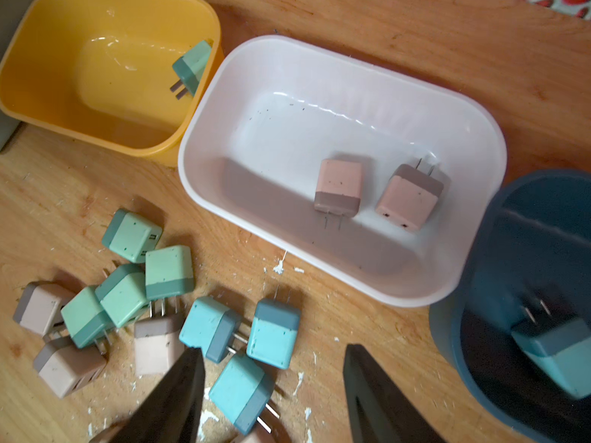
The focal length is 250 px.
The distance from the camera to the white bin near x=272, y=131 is 28.2 centimetres.
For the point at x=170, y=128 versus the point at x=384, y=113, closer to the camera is the point at x=384, y=113.
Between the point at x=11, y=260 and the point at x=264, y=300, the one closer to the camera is the point at x=264, y=300.
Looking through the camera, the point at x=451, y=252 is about 20.9 centimetres away.
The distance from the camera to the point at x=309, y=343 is 24.8 centimetres.
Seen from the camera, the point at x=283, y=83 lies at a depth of 27.9 centimetres.
